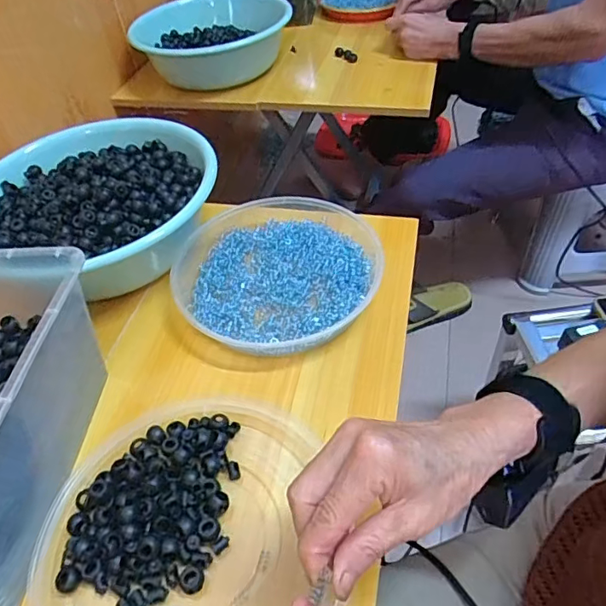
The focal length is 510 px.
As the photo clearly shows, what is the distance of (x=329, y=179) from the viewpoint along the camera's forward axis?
1.411 metres

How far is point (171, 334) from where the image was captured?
1.777 ft

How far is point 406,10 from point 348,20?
199mm

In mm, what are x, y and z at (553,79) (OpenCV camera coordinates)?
(434, -387, 878)

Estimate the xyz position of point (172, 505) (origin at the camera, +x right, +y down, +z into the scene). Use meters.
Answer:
(-0.102, 0.158, 0.403)

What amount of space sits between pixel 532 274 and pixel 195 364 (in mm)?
884

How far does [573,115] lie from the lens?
2.928 feet

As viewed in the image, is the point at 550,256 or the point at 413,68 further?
the point at 550,256

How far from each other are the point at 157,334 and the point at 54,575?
23.5 cm

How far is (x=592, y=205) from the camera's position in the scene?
3.211ft

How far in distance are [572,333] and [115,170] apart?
60.7 cm

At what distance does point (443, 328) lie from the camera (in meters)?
1.114

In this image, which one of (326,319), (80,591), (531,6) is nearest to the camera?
(80,591)

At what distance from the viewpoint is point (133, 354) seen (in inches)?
22.01

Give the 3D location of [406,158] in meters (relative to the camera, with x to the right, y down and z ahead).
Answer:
(0.307, -0.433, 1.509)

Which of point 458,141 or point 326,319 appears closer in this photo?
point 326,319

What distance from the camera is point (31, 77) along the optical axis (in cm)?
75.1

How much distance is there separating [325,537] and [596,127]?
2.918ft

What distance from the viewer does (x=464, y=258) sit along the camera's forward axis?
130.2 cm

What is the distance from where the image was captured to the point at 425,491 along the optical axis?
276 millimetres

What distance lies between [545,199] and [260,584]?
2.952 feet

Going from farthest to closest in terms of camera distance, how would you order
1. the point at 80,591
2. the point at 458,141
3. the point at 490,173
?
the point at 458,141 > the point at 490,173 > the point at 80,591
